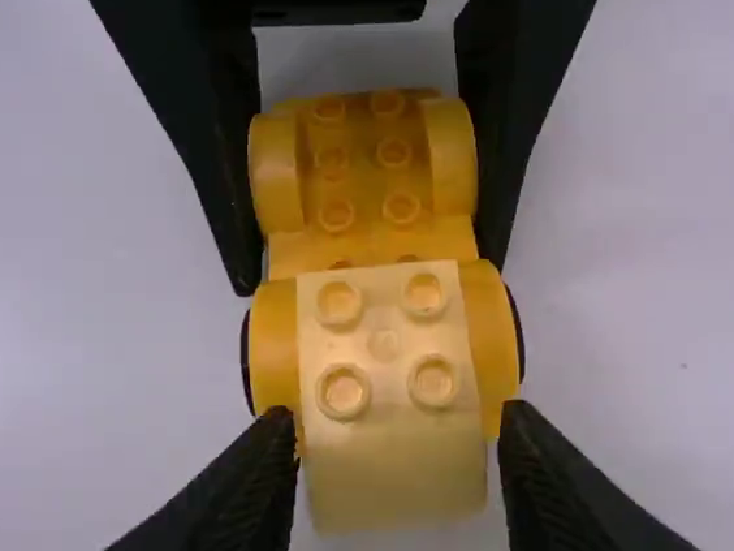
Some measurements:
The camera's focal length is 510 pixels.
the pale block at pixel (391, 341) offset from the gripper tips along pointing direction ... 1.1 cm
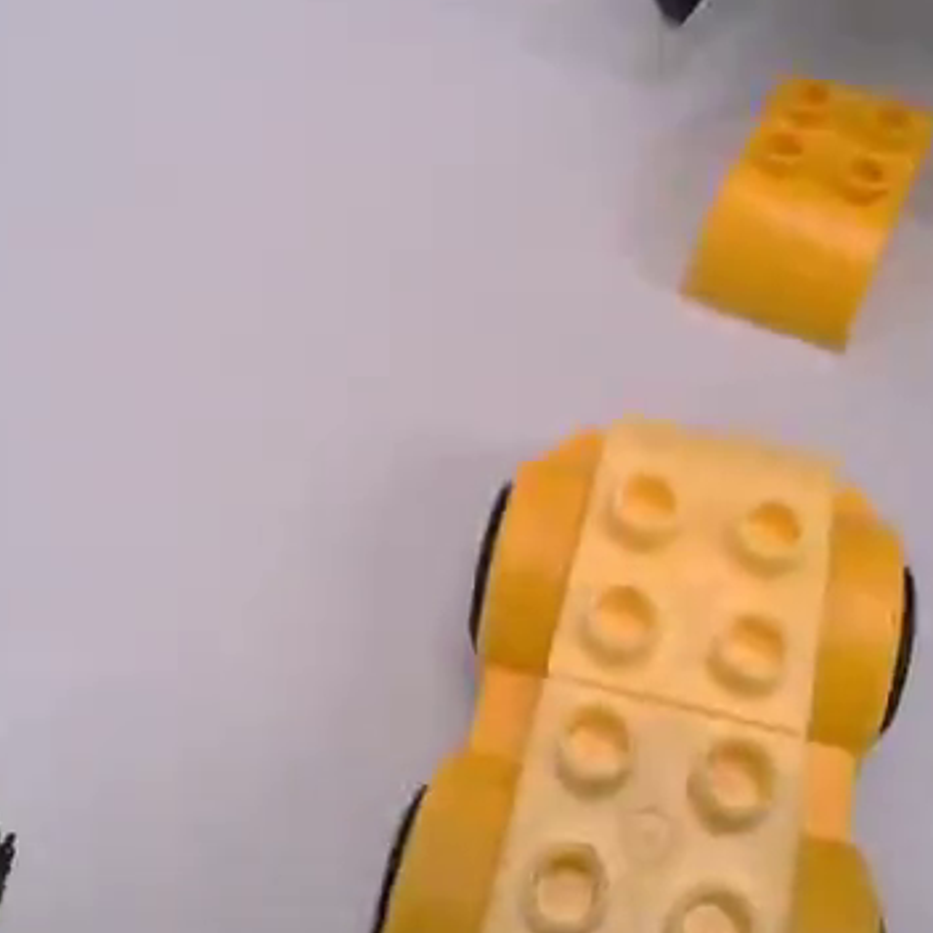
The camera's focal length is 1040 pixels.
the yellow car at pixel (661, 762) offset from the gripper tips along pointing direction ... 2.1 cm
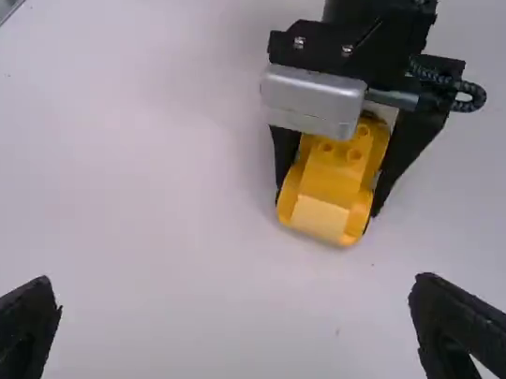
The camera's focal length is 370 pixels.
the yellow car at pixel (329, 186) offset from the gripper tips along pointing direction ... 12.1 cm
